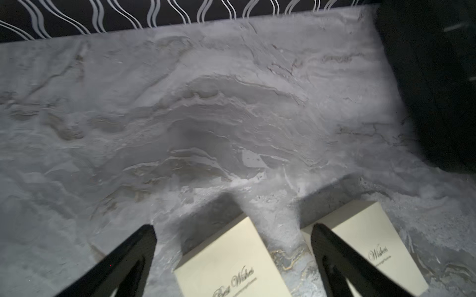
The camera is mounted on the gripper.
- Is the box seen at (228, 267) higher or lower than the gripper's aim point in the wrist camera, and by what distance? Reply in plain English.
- In the wrist view, the vertical jog that puts the tool tip in line with the box seen at (228, 267) is 8 centimetres down.
